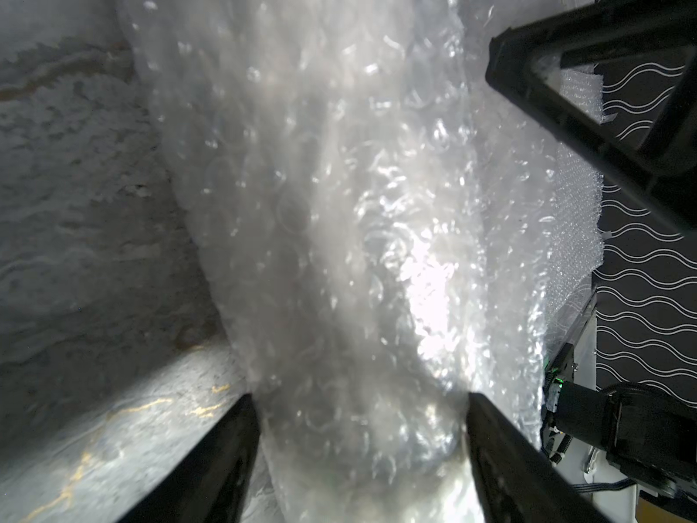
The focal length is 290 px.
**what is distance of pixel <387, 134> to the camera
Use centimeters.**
6.5 centimeters

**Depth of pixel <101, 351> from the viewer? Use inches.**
4.0 inches

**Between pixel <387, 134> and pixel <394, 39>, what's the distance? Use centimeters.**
1.9 centimeters

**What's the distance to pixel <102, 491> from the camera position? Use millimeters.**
105 millimeters

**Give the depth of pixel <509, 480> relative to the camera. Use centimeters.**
7.0 centimeters

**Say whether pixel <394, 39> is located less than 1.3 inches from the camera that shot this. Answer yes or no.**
No

